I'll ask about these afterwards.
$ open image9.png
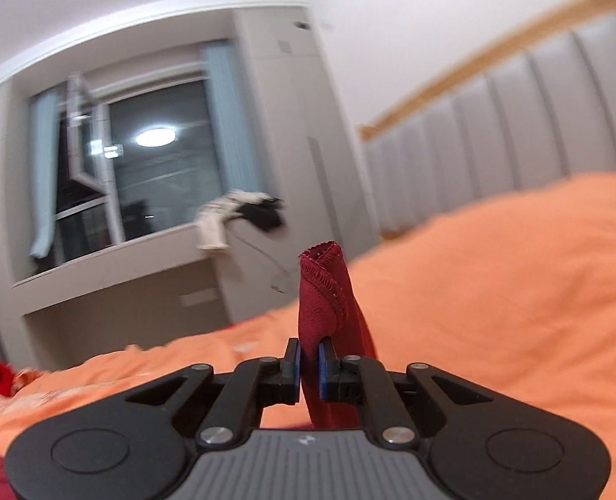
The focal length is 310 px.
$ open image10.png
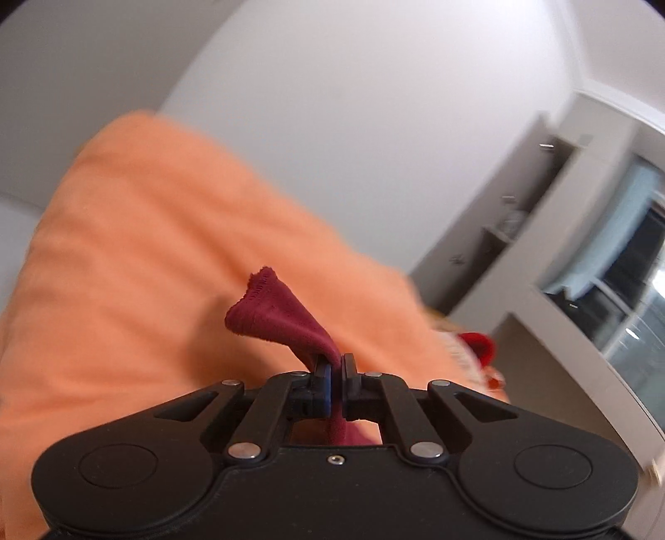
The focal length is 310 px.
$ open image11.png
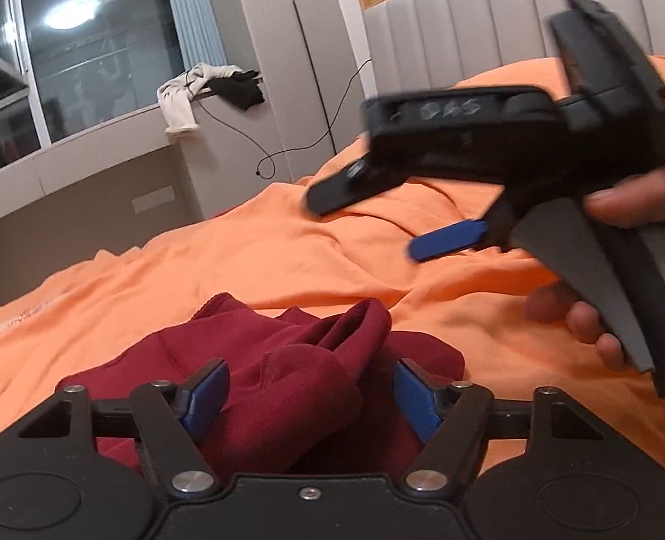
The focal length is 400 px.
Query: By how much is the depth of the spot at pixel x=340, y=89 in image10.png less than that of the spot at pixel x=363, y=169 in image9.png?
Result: 0.90 metres
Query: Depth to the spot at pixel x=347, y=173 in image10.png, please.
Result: 1.33 metres
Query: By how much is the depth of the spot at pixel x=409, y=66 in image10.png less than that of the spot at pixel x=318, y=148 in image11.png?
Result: 0.91 metres
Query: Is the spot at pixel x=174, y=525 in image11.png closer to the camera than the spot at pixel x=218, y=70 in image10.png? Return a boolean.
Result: True
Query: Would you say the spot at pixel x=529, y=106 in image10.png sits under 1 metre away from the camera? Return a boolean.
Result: False
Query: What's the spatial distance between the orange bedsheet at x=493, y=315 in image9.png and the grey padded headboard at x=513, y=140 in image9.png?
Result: 0.70 metres
